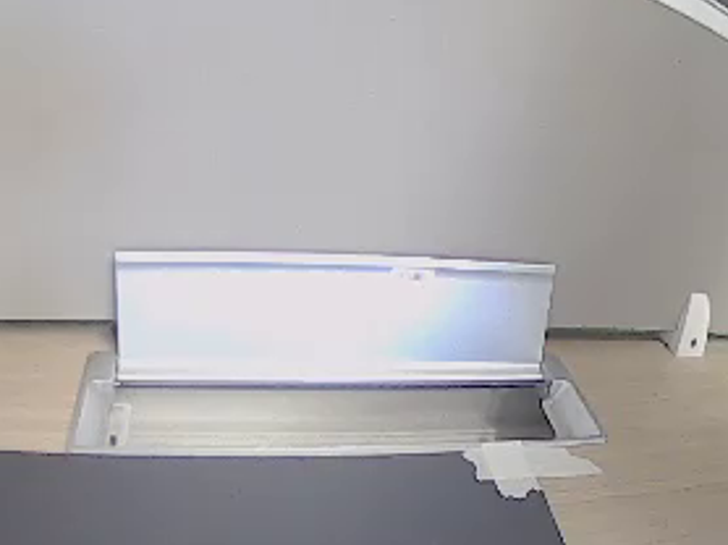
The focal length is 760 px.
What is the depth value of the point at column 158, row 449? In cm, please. 40.2
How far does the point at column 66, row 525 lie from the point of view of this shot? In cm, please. 33.6
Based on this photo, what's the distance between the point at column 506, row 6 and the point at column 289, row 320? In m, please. 0.272
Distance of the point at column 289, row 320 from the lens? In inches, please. 19.5
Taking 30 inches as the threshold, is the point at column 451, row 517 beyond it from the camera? No.
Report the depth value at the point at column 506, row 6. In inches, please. 17.5
